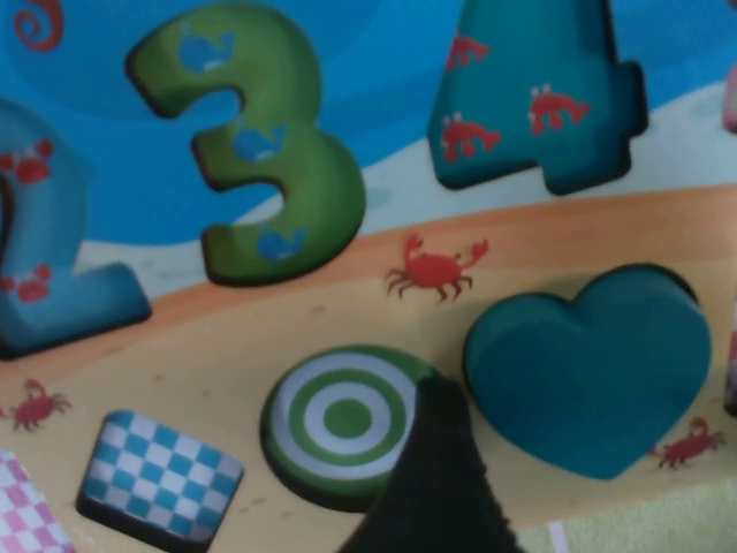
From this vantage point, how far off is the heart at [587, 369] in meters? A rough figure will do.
0.11 m
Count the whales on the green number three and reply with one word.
Three
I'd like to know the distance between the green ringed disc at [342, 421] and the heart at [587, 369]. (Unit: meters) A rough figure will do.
0.04 m
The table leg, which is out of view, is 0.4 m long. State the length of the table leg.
The table leg is 0.4 m long.
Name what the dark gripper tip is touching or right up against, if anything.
The green and white ringed disc.
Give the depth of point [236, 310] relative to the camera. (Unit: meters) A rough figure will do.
0.11 m
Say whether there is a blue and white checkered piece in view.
Yes, there is a blue and white checkered piece in view.
